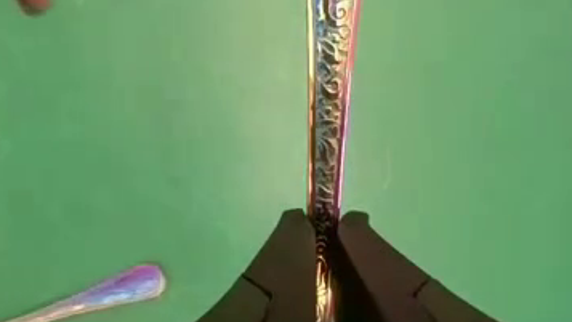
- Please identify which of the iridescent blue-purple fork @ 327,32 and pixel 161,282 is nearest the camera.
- The iridescent blue-purple fork @ 327,32.
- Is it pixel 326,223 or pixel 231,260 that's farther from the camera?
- Pixel 231,260.
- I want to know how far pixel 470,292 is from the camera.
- 33.6cm.
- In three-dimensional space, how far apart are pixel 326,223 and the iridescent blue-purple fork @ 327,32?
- 3.5cm.
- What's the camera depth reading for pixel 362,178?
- 33.1cm.
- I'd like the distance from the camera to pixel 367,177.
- 33.1cm.
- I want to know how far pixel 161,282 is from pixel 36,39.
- 16.7cm.
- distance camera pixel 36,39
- 30.8cm.
